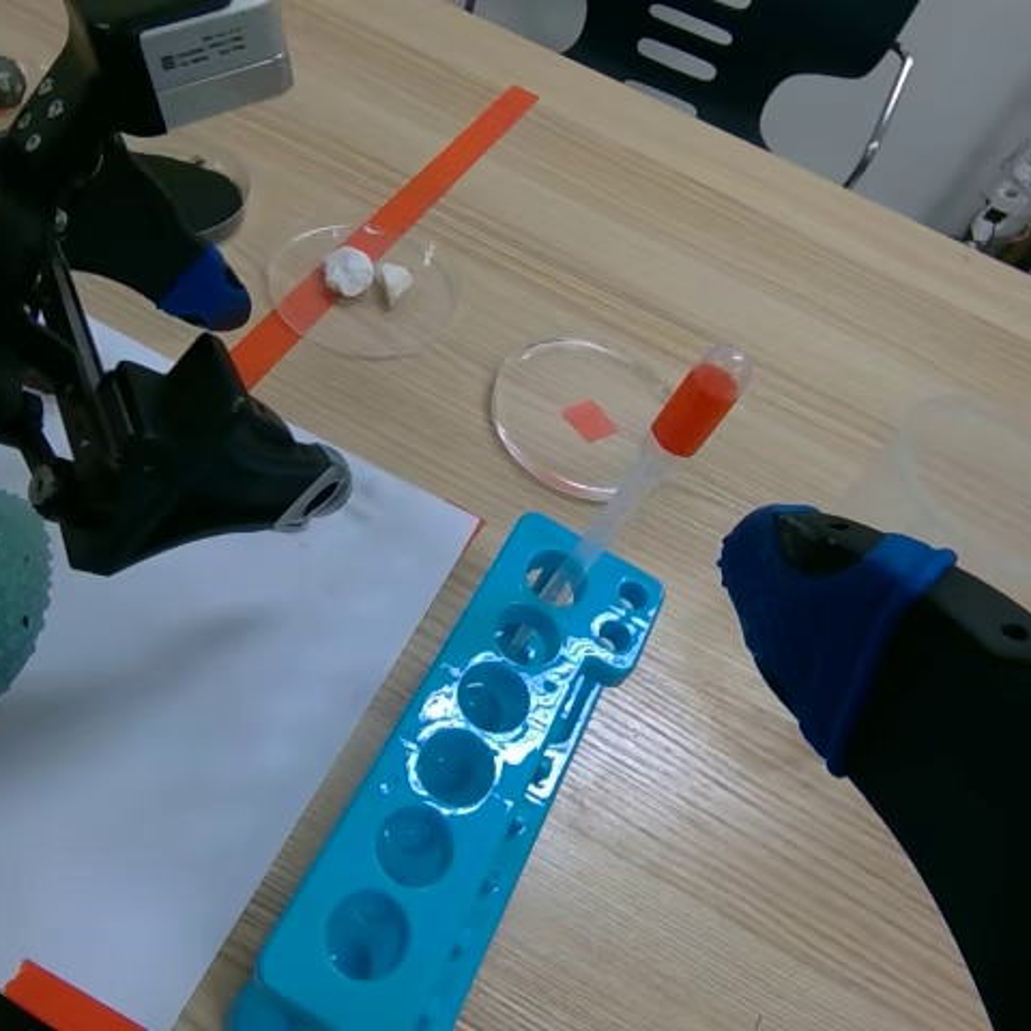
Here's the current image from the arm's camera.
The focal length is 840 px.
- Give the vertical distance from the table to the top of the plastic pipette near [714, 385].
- Approximately 6.4 in.
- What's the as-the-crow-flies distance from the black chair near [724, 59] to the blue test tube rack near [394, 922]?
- Approximately 46.8 in.
